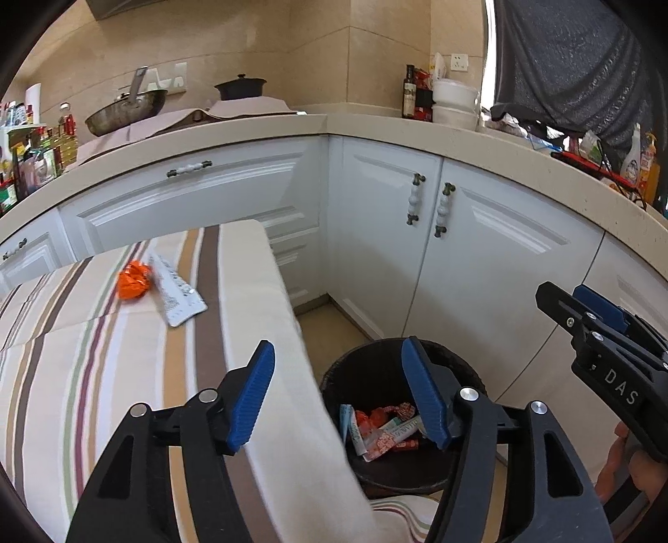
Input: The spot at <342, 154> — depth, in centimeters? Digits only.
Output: 67.5
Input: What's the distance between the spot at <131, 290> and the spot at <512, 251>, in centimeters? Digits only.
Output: 57.5
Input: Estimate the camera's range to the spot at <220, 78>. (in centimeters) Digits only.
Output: 77.0
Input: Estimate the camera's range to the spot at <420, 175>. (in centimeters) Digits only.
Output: 47.4
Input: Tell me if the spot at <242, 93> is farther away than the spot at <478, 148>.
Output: yes
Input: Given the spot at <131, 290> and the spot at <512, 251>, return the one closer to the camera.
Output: spot at <131, 290>
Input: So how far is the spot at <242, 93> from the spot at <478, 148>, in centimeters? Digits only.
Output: 77.3
